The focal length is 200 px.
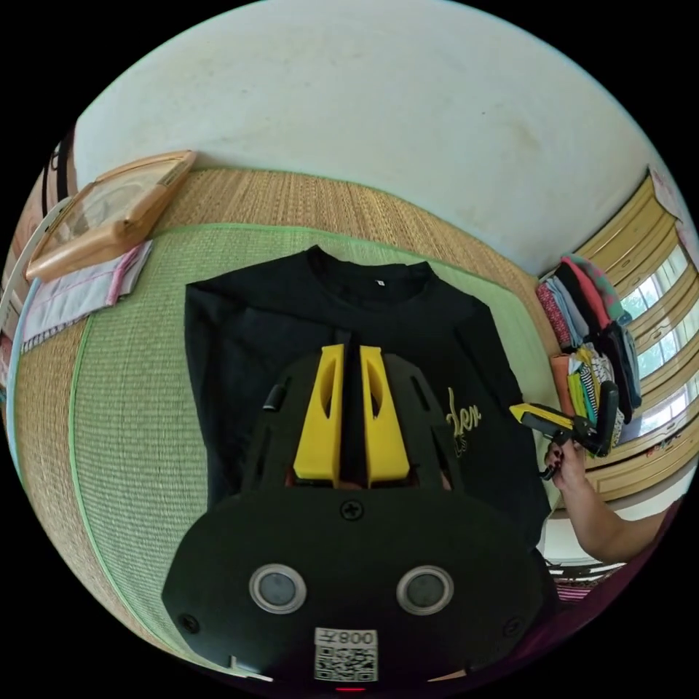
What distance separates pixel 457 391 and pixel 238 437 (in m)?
0.323

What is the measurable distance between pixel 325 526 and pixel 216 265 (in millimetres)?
329

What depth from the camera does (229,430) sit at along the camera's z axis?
0.586ft

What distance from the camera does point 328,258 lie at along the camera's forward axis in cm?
31.0

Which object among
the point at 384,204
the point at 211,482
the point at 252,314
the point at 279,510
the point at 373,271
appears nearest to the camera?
the point at 279,510

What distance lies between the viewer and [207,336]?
0.661 feet

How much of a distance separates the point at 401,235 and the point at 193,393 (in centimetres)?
52.4

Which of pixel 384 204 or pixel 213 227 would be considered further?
pixel 384 204

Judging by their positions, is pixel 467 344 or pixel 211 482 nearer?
pixel 211 482

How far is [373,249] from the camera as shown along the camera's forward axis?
380 mm

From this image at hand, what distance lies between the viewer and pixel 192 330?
0.195 meters

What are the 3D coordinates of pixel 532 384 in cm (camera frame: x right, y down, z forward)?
(52.3, 8.2, 45.8)

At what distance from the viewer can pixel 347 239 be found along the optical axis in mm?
362

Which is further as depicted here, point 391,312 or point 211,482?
point 391,312

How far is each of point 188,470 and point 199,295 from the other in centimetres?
20.5

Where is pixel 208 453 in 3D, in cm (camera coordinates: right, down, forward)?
(-14.6, 9.7, 16.3)

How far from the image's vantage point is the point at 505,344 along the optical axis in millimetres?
460

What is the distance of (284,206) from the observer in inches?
13.46

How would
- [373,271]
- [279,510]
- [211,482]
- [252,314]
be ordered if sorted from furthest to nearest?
[373,271]
[252,314]
[211,482]
[279,510]

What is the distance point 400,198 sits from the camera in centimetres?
55.9

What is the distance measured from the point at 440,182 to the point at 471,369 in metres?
0.639

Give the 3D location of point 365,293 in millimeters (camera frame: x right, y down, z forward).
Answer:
(19, -100, 315)

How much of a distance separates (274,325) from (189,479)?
0.201m
